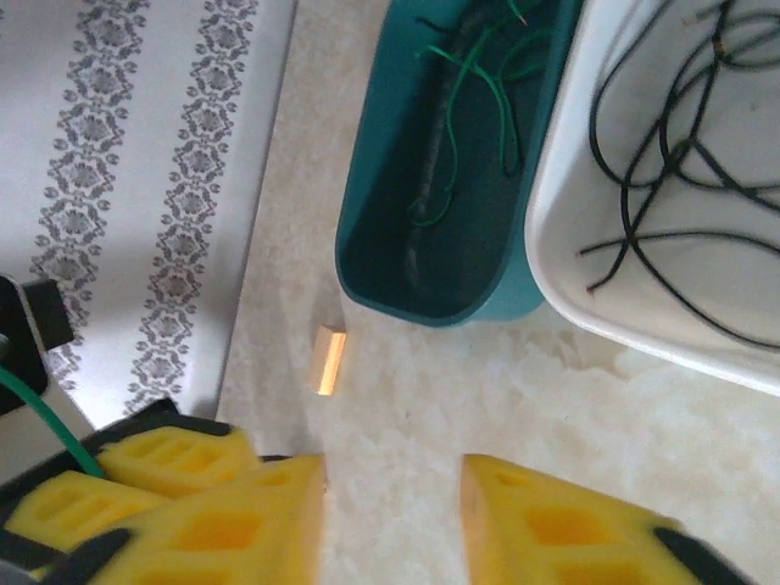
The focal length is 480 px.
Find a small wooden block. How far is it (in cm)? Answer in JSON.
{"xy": [329, 346], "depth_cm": 43.6}
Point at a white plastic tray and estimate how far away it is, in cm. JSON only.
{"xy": [733, 279], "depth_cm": 20.7}
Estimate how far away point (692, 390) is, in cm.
21.6
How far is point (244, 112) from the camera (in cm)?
69.9
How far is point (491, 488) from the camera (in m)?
0.075
